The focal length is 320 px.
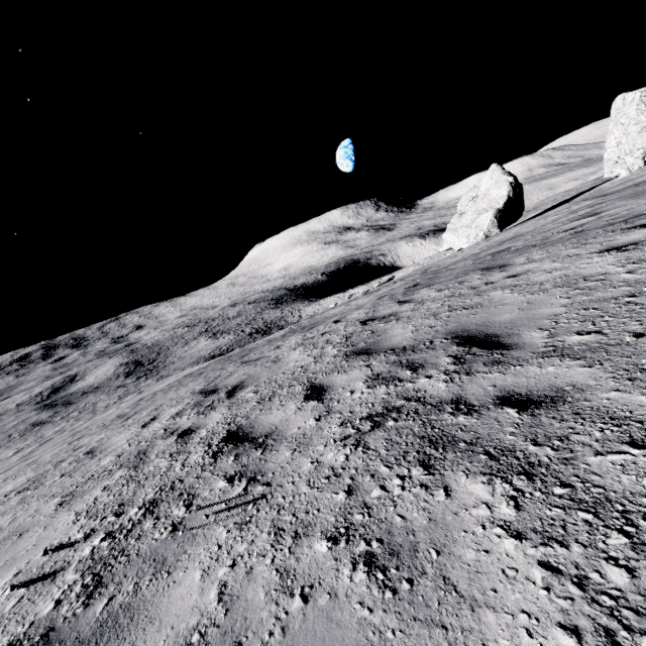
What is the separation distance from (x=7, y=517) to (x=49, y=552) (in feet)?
7.60

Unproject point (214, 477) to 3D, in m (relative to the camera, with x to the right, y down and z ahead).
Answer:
(-0.96, 1.37, 2.86)

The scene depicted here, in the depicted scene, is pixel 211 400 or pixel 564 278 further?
pixel 211 400

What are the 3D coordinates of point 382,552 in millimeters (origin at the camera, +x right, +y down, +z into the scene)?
(280, 1087, 1529)

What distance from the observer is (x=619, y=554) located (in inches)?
45.4

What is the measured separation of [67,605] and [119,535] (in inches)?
21.4

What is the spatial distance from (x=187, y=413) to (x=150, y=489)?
2.58 metres

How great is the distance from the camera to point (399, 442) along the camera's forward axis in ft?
7.57

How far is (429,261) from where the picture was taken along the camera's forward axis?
54656mm

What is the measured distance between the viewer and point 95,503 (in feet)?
11.0

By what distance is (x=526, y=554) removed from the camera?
1274 millimetres

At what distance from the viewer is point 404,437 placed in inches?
92.3

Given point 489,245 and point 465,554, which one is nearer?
point 465,554

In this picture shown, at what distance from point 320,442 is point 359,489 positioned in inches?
30.7

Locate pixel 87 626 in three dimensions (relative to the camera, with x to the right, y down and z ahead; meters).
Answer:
(-1.30, 1.67, 1.78)

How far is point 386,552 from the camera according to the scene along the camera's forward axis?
4.99 feet

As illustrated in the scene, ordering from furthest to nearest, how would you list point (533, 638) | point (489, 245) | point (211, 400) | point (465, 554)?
point (489, 245) → point (211, 400) → point (465, 554) → point (533, 638)

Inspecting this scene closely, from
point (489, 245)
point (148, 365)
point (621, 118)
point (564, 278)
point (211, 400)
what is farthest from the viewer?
point (148, 365)

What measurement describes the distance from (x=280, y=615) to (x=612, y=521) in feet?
4.68

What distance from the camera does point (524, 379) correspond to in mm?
2457

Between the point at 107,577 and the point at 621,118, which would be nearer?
the point at 107,577

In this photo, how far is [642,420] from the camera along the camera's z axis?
1668 millimetres

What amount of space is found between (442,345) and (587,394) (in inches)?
70.8
